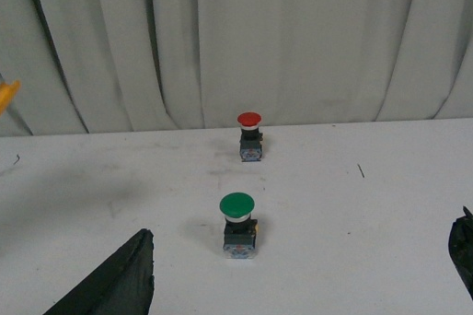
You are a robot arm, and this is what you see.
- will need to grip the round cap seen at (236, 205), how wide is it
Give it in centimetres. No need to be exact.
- 4 centimetres
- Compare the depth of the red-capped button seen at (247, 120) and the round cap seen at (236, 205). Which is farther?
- the red-capped button
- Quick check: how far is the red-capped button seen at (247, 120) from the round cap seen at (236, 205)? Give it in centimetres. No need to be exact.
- 21 centimetres
